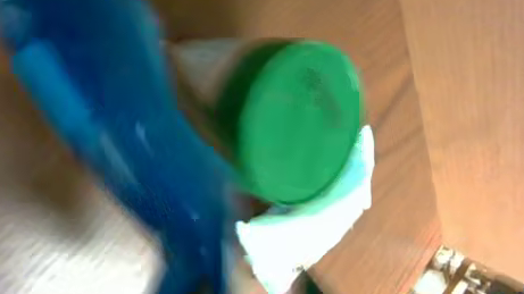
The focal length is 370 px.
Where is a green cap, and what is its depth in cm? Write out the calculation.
Position in the image: (289, 105)
Edges: (289, 41), (289, 203)
Size in pixels = 203 - 41 = 162 px
Actual size ≈ 6.4 cm
Distance = focal length * actual size / size in pixels = 370 * 6.4 / 162 = 14.6 cm
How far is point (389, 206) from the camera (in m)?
0.379
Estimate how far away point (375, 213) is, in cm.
36.5
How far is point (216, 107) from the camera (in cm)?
14.3
